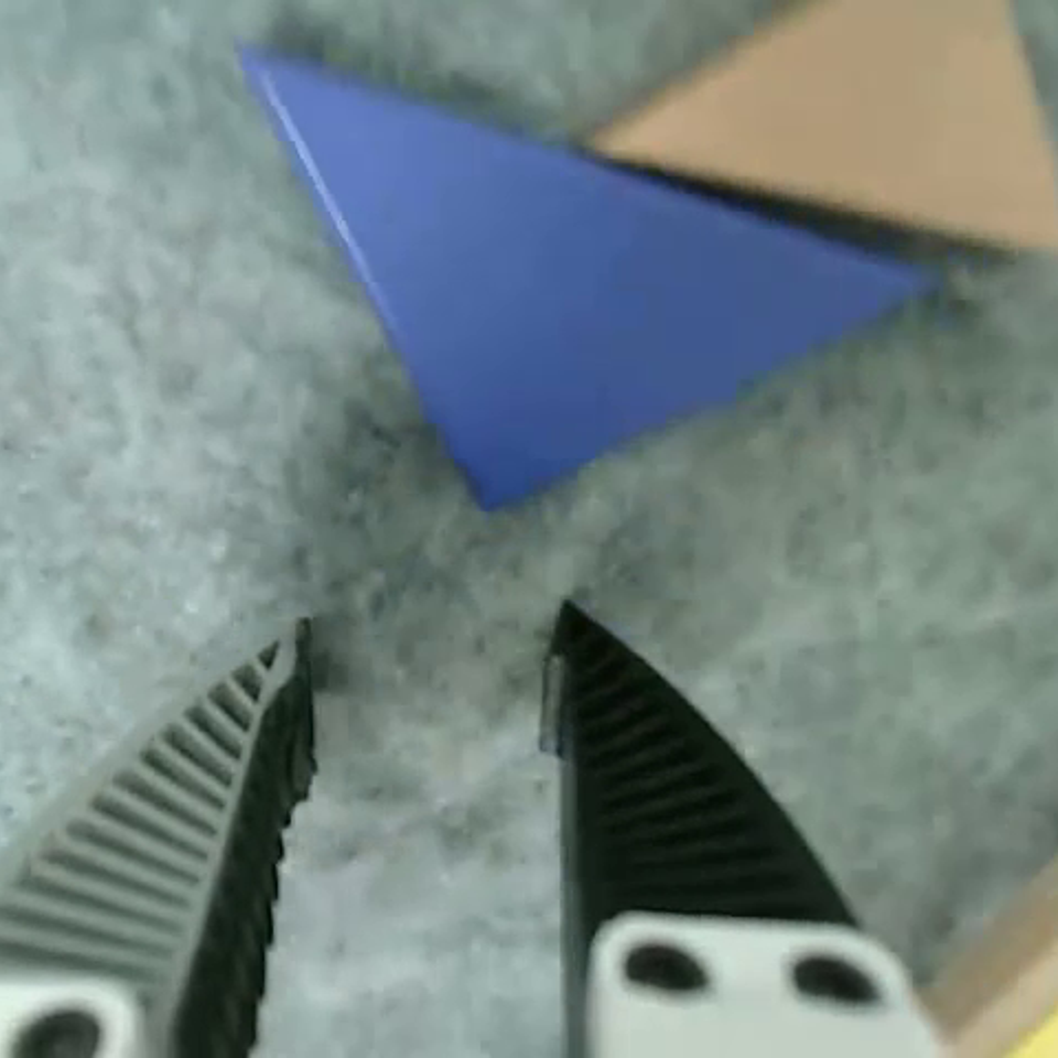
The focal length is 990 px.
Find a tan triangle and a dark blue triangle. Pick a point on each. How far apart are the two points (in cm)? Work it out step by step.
Tan triangle: at (860, 111), depth ≈ 8.8 cm
Dark blue triangle: at (576, 309), depth ≈ 9.6 cm
Difference in the image plane ≈ 2.9 cm
Depth difference = 9.6 - 8.8 = 0.8 cm
Total distance = sqrt(difference in the image plane^2 + depth difference^2) = sqrt(2.9^2 + 0.8^2) = 3.0 cm
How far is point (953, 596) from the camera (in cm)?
11.8
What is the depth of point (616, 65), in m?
0.093
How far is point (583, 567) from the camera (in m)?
0.115
